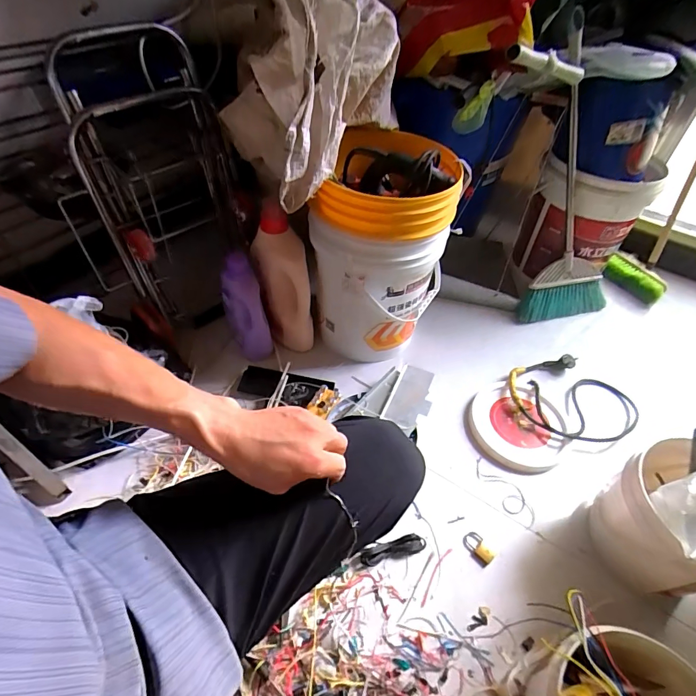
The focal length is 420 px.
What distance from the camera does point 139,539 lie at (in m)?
0.38

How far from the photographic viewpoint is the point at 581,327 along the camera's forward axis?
4.577 ft

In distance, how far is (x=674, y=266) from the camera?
4.524ft

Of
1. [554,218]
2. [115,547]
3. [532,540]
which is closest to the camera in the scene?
[115,547]

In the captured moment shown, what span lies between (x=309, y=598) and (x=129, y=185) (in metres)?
0.84

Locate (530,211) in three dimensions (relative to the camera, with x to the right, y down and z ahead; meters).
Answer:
(0.533, -0.399, 1.228)

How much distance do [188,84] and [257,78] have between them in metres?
0.27

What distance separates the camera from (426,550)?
778mm

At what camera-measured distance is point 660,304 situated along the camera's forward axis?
51.25 inches

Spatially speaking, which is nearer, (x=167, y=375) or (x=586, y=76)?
(x=167, y=375)

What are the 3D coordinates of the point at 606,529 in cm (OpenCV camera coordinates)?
(46.3, 32.5, 75.3)

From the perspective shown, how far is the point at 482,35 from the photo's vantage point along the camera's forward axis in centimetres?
84.4

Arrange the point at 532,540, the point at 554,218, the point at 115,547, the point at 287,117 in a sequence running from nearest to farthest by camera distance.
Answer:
the point at 115,547
the point at 287,117
the point at 532,540
the point at 554,218

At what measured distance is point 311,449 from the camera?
0.39 metres

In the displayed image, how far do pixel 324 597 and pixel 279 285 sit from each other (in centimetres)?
66.3

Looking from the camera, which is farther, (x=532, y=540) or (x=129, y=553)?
(x=532, y=540)

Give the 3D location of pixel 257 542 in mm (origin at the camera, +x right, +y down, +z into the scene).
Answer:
(-90, 194, 419)

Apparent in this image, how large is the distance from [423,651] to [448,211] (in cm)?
76.1

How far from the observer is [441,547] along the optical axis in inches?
31.03

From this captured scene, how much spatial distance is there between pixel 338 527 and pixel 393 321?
59.7 cm

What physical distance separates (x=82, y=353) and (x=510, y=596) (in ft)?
2.49

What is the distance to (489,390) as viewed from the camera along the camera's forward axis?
3.384 ft

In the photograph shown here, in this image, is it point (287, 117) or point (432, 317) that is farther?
point (432, 317)
